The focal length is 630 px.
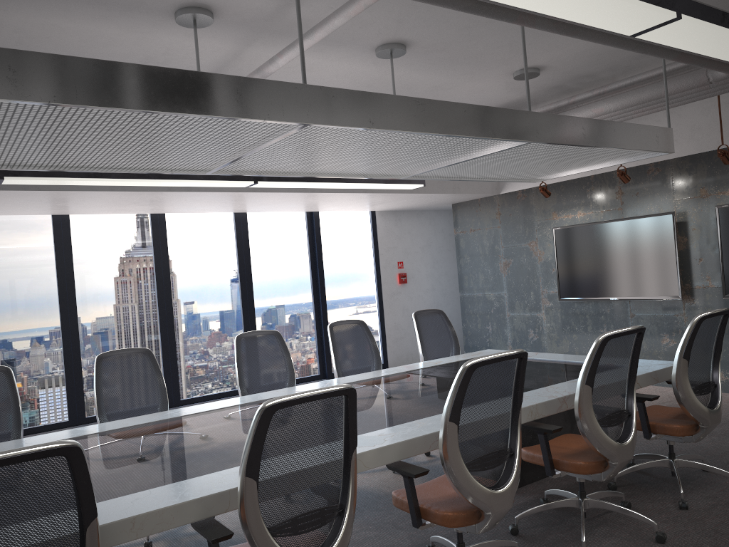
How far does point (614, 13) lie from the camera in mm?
2380

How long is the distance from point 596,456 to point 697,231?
4267 mm

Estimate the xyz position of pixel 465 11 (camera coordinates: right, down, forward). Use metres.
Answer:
(0.50, -1.29, 3.11)

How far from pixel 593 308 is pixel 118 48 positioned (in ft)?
19.8

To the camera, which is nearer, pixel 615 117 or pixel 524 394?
pixel 524 394

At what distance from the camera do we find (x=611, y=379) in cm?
346

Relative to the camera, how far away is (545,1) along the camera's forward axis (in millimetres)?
2222

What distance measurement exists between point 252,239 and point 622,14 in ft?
23.0

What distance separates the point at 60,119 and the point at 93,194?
12.0 ft

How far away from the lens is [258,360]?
5.07m

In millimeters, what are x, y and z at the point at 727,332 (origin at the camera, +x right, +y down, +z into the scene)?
(3780, 618, 6567)

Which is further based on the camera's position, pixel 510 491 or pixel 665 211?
pixel 665 211

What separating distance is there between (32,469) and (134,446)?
161cm

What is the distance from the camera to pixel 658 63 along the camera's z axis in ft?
20.1

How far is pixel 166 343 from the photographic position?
8.14 meters

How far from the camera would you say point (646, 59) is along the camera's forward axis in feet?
19.5

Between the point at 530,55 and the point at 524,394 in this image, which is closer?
the point at 524,394

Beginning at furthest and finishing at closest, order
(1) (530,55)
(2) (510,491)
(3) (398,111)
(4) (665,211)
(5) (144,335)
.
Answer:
1. (5) (144,335)
2. (4) (665,211)
3. (1) (530,55)
4. (3) (398,111)
5. (2) (510,491)

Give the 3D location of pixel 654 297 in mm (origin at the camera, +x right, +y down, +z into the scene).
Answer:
(3244, 267, 7059)

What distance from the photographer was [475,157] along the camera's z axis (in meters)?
4.38

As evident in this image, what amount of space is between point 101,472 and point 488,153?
9.86 ft

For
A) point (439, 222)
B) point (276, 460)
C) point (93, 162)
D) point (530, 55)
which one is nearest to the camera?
point (276, 460)

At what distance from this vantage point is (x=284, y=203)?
315 inches
